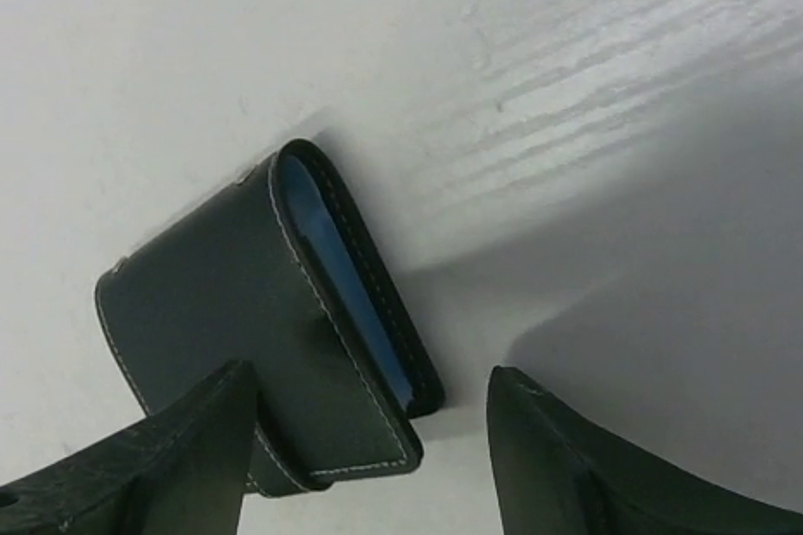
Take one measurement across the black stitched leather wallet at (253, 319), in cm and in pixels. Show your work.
Physical size ≈ 7.6 cm
Opposite edges: (198, 208), (334, 480)
Apparent size = √((334 − 198)² + (480 − 208)²) = 304 px
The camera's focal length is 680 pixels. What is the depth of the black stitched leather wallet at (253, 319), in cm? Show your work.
Depth = focal length × physical size / apparent size = 680 × 7.6 / 304 = 17.0 cm
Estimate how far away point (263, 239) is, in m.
0.154
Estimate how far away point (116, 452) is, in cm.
9.1
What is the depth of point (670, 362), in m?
0.126
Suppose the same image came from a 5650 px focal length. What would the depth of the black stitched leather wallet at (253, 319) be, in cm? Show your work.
Depth = focal length × physical size / apparent size = 5650 × 7.6 / 304 = 141.2 cm
